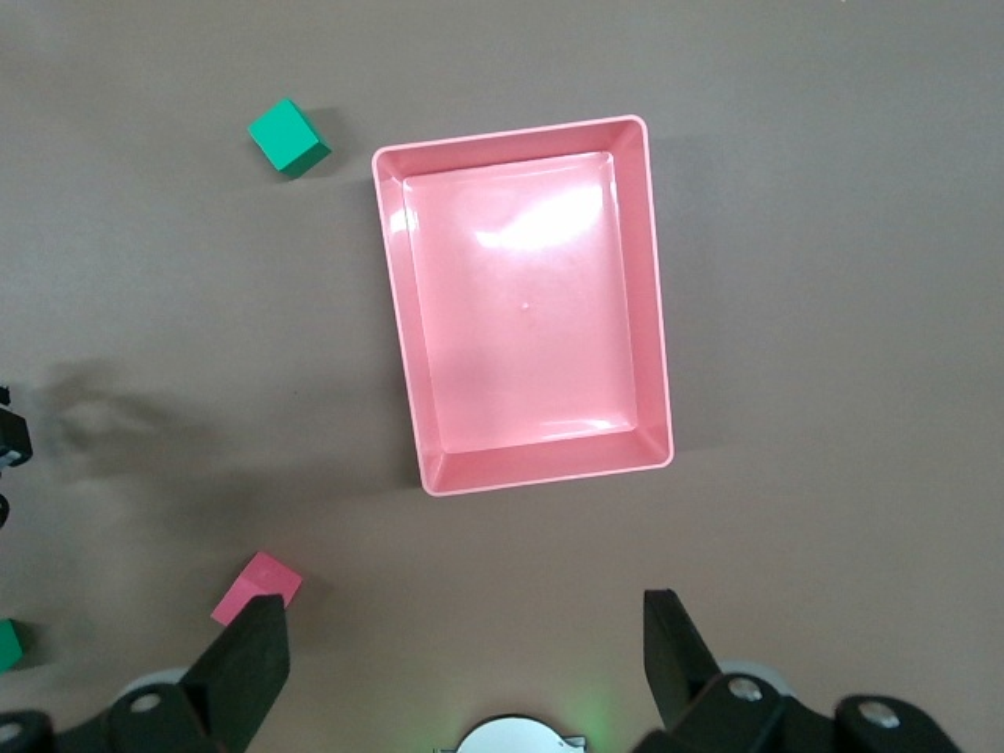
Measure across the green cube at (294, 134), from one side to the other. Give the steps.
Real size ≈ 5.2 cm
Edge pixels: (267, 157), (310, 123)
Apparent size = √((310 − 267)² + (157 − 123)²) = 55 px
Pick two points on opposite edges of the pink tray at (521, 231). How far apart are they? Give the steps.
Real size ≈ 32.5 cm
Edge pixels: (507, 133), (552, 478)
Apparent size = √((552 − 507)² + (478 − 133)²) = 348 px
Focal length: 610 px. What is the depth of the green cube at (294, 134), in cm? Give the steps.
Depth = focal length × real size ÷ apparent size = 610 × 5.2 ÷ 55 = 57.7 cm
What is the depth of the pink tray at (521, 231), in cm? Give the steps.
Depth = focal length × real size ÷ apparent size = 610 × 32.5 ÷ 348 = 57.0 cm
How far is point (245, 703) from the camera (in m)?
0.125
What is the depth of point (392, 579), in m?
0.704
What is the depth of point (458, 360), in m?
0.657
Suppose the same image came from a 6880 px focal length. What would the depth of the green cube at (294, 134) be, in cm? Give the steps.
Depth = focal length × real size ÷ apparent size = 6880 × 5.2 ÷ 55 = 650.5 cm
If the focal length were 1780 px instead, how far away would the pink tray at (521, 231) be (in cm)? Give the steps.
Depth = focal length × real size ÷ apparent size = 1780 × 32.5 ÷ 348 = 166.2 cm
